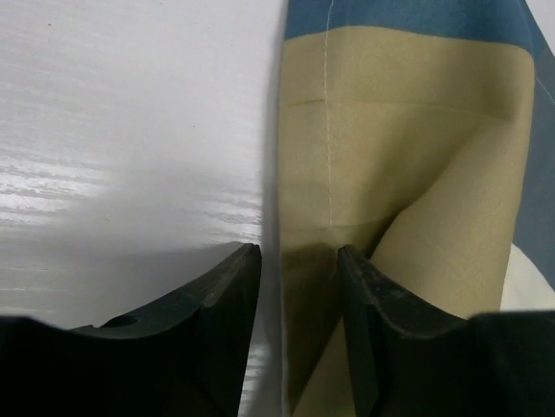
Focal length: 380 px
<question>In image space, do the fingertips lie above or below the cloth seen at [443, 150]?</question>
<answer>The fingertips appear below the cloth seen at [443, 150] in the picture.</answer>
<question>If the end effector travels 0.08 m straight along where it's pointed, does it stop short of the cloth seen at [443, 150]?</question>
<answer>no</answer>
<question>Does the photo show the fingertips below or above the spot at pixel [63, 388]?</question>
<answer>In the photo, the fingertips are above the spot at pixel [63, 388].</answer>
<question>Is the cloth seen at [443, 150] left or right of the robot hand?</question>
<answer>Looks like right.</answer>
